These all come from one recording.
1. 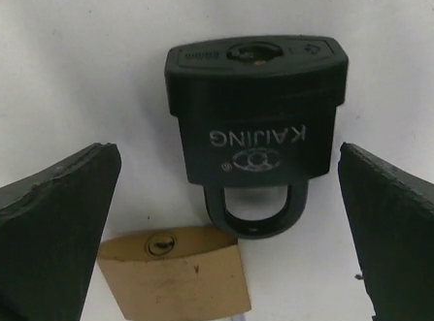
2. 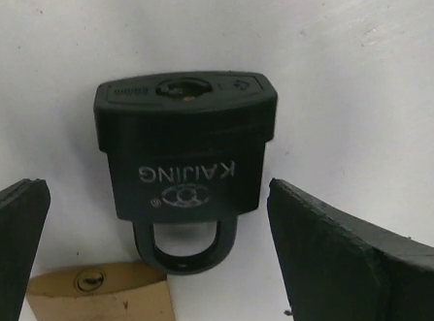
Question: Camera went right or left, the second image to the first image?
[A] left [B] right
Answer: A

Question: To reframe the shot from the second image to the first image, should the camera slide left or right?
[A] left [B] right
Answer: A

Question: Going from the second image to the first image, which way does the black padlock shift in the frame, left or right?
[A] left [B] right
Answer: B

